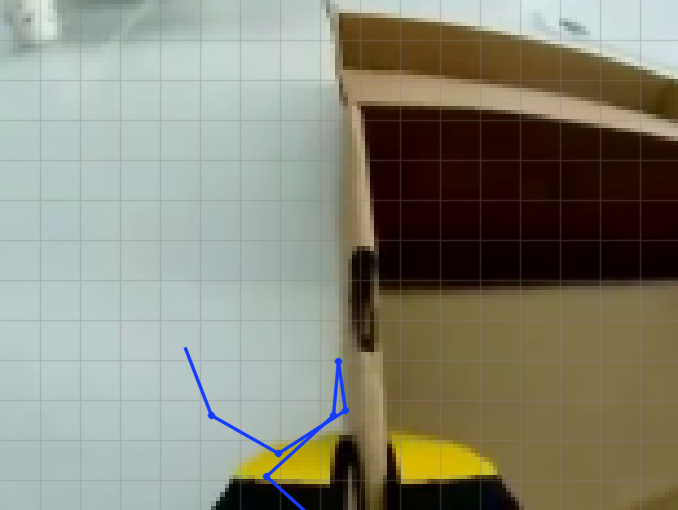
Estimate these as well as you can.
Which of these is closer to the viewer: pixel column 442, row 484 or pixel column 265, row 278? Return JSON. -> {"answer": "pixel column 442, row 484"}
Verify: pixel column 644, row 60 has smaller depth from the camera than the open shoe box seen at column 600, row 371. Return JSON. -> {"answer": false}
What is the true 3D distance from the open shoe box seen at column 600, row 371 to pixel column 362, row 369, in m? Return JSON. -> {"answer_m": 0.139}
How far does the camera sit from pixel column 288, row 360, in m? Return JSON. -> {"answer_m": 0.186}
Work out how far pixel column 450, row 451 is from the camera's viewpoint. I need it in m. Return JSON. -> {"answer_m": 0.092}
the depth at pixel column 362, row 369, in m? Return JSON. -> {"answer_m": 0.105}
